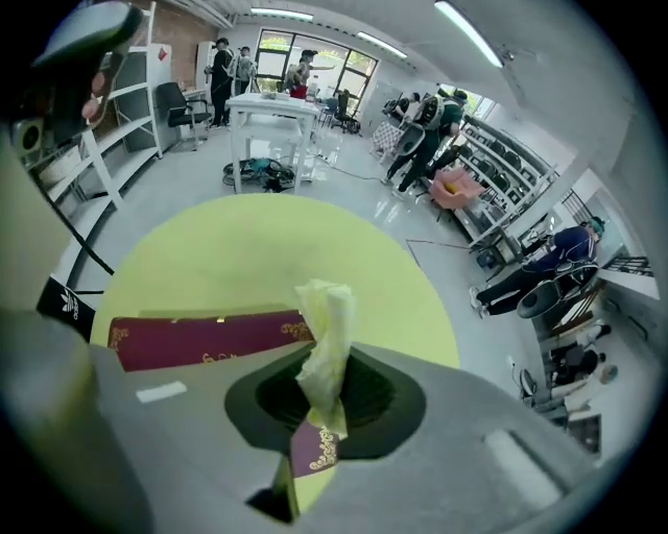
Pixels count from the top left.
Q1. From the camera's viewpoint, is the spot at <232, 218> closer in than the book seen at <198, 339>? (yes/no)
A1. no

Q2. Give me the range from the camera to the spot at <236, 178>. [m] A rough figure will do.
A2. 1.04 meters

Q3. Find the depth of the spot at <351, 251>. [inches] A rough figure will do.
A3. 11 inches

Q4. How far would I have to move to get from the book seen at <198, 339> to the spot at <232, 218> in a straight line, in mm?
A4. 197 millimeters

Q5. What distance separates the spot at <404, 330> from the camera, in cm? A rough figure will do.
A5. 22 centimeters

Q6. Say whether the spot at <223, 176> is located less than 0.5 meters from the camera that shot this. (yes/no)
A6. no

